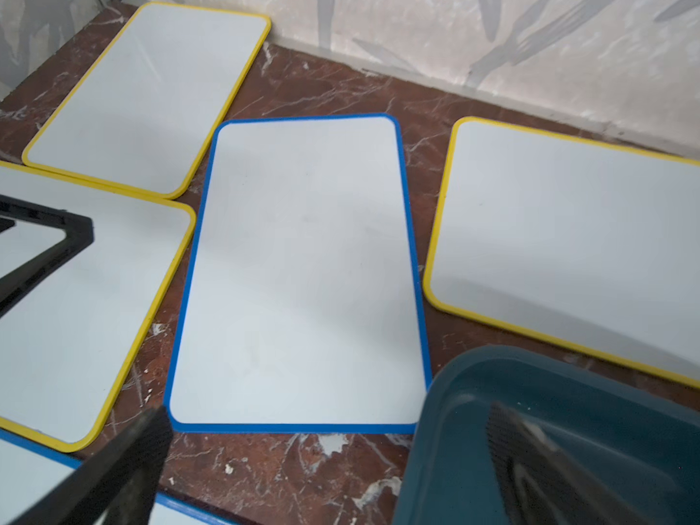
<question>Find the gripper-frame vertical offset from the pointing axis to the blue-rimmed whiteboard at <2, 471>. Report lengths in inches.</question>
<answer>6.8 inches down relative to the gripper axis.</answer>
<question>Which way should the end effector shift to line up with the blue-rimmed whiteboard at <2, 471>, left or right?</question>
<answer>From what I can see, left.</answer>
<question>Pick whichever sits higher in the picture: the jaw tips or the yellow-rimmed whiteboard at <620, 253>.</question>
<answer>In the picture, the yellow-rimmed whiteboard at <620, 253> appears higher than the jaw tips.</answer>
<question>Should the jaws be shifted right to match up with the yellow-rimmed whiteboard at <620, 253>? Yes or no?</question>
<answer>Yes</answer>
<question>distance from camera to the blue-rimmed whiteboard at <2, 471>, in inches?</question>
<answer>Roughly 9.8 inches.</answer>
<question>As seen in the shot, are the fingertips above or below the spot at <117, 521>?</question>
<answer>The fingertips appear above the spot at <117, 521> in the shot.</answer>
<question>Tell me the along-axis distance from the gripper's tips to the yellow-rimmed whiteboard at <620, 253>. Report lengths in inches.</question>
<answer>7.7 inches in the pointing direction.</answer>
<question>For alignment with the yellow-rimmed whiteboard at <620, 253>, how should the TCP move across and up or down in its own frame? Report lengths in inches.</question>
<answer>Go 10.3 inches right and 2.2 inches down.</answer>
